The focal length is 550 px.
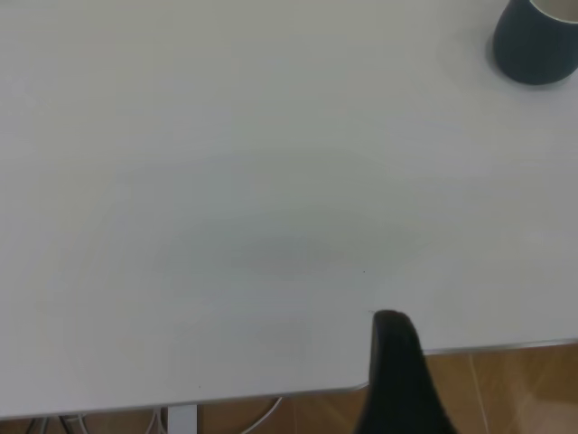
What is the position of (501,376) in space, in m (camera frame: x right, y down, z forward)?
(0.521, 0.386, 1.409)

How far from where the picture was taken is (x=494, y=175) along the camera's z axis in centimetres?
47.9

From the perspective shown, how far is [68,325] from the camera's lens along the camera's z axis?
421mm

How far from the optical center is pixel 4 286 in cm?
43.3

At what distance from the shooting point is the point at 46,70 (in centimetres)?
52.2

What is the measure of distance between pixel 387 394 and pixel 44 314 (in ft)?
1.29

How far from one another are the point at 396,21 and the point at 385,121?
122 mm

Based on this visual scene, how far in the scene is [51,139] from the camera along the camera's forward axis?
49.0 centimetres

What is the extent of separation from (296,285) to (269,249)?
38 millimetres

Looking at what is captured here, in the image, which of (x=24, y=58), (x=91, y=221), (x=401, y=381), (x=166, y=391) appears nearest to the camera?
(x=401, y=381)

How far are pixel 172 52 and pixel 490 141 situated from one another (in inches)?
12.09

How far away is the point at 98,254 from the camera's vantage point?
445mm

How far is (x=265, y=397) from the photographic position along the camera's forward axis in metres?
0.41

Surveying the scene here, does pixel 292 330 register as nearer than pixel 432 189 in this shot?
Yes

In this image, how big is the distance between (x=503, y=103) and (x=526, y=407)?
1.10 m

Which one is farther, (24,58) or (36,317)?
(24,58)

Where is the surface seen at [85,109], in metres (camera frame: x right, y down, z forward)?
(-0.190, -0.103, 0.504)

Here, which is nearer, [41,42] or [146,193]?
[146,193]

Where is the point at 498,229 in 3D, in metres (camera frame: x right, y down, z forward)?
(0.168, 0.005, 0.458)

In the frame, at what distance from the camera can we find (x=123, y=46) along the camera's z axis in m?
0.54

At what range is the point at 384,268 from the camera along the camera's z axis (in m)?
0.44

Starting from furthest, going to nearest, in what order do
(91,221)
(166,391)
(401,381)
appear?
1. (91,221)
2. (166,391)
3. (401,381)

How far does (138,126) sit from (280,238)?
0.17m
